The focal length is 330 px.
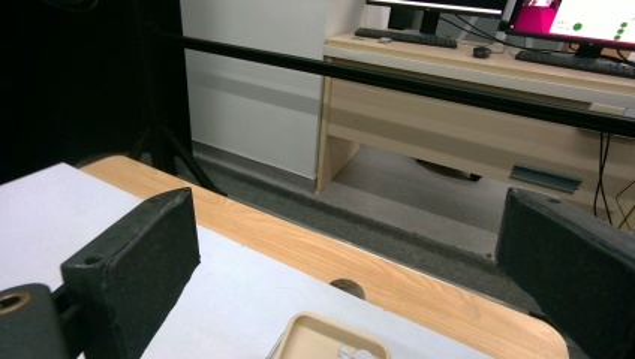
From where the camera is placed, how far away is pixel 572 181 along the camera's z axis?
114.3 centimetres

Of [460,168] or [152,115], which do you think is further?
[152,115]

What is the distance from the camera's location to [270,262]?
0.416m

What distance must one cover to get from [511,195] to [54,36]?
5.042ft

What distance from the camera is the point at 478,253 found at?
1.397m

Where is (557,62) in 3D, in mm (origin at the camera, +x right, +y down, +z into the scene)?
(851, -413, 1138)

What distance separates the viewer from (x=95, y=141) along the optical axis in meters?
1.385

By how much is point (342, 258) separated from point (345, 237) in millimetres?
984

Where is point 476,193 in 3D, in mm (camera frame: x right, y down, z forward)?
(894, 82, 1808)

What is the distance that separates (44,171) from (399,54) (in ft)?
3.622

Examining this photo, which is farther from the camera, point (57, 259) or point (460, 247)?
point (460, 247)

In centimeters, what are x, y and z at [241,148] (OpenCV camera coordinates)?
(-41.2, -16.6, 179.2)

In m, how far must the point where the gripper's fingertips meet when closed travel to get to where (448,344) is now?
0.306

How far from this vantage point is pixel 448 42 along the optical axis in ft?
4.327

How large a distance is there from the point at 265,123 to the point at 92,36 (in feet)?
2.536

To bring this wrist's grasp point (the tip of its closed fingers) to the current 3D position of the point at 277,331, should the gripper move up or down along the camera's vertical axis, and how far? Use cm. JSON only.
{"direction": "down", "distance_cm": 15.1}

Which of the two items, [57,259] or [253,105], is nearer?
[57,259]

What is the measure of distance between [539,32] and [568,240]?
5.189 feet

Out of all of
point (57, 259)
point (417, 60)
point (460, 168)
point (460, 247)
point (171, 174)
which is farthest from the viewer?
point (171, 174)

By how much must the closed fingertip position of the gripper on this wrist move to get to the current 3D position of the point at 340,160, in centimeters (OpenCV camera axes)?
(12.8, -11.1, 174.9)

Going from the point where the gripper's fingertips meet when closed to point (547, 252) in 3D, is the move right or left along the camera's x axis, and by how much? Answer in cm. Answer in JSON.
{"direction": "right", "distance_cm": 4.6}

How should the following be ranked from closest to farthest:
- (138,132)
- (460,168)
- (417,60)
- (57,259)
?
1. (57,259)
2. (417,60)
3. (460,168)
4. (138,132)

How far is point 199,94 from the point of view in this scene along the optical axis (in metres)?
1.743

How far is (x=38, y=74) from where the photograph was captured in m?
1.136

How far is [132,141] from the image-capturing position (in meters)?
1.539

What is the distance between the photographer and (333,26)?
132.4 centimetres

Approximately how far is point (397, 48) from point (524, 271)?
1297 millimetres
